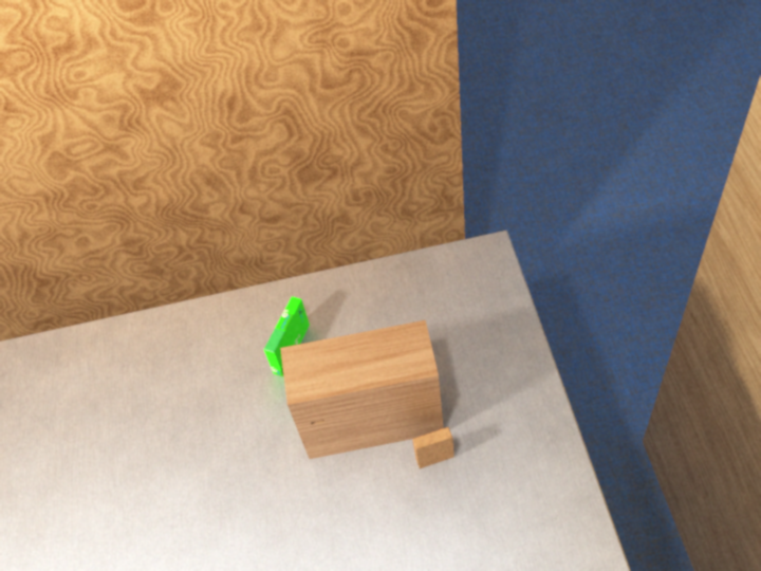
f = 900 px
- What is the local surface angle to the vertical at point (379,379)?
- 90 deg
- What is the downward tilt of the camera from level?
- 55 deg
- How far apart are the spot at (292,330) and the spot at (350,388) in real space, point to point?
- 7 inches
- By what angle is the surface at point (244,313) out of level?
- 0 deg
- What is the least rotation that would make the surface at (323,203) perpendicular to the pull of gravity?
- 90 deg
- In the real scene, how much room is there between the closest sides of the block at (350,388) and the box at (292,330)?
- 2 inches
